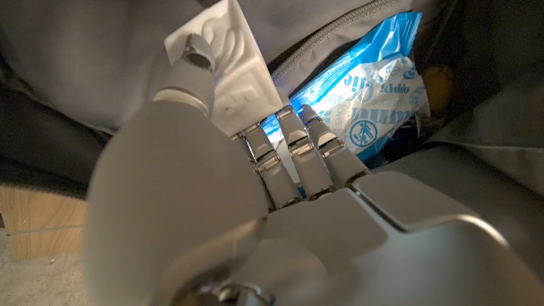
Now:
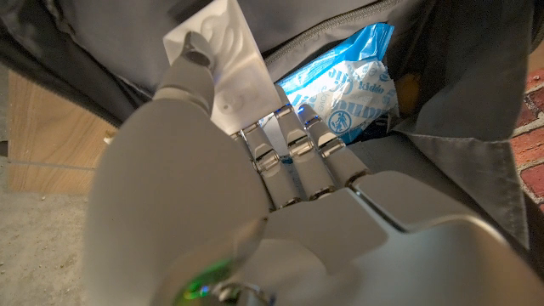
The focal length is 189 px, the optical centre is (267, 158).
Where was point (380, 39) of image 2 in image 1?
[404, 31]
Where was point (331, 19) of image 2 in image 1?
[342, 17]
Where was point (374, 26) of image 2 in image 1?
[395, 18]
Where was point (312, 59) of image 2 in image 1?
[324, 67]
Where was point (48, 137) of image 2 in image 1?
[43, 203]
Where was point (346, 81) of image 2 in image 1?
[364, 86]
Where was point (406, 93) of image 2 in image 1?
[432, 87]
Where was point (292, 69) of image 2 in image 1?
[303, 82]
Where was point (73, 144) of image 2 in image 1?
[71, 204]
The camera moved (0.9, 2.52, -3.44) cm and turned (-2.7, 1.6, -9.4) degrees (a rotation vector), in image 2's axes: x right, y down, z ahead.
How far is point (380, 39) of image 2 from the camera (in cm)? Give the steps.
In image 1: (404, 31)
Lens distortion: small, but non-square pixels can throw off triangulation
Depth: about 18.4 cm
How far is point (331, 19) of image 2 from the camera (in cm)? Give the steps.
In image 1: (342, 17)
Lens distortion: small, but non-square pixels can throw off triangulation
Depth: about 17.6 cm
